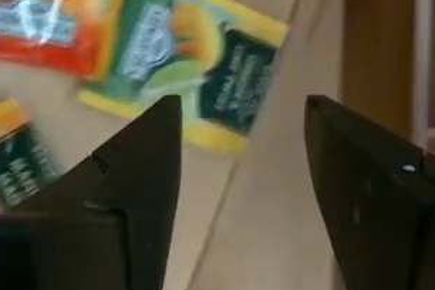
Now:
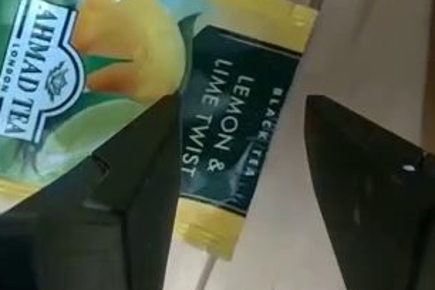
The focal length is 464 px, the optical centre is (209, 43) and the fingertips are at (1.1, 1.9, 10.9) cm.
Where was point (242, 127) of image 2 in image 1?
[248, 85]
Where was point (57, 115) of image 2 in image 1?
[156, 66]
